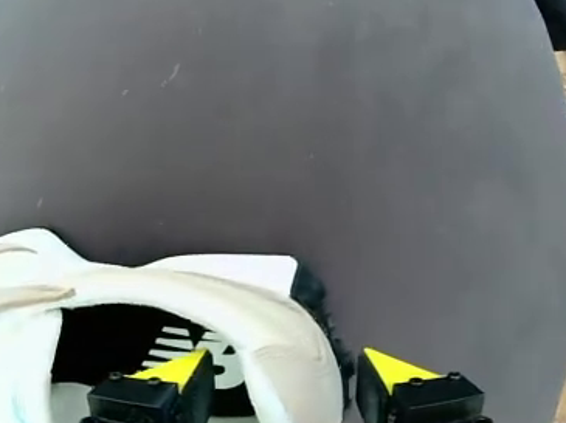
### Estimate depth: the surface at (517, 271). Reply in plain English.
About 197 mm.

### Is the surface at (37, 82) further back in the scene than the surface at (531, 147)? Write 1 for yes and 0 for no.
0

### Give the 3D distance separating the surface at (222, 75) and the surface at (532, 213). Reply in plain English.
Roughly 246 mm in a straight line.

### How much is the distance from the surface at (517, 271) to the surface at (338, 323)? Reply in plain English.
I'd say 144 mm.

